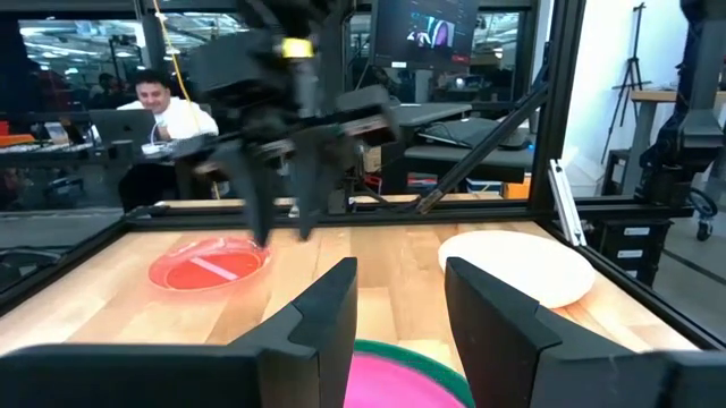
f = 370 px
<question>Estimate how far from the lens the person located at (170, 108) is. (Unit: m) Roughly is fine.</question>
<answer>2.12 m.</answer>
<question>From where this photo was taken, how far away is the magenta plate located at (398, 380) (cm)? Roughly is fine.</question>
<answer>27 cm.</answer>
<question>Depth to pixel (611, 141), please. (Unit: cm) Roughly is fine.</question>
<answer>305 cm.</answer>
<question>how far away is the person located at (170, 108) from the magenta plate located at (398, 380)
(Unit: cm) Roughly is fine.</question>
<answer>229 cm.</answer>
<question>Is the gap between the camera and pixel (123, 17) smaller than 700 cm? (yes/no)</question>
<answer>Yes.</answer>
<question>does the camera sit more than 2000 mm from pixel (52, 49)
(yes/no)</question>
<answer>Yes.</answer>
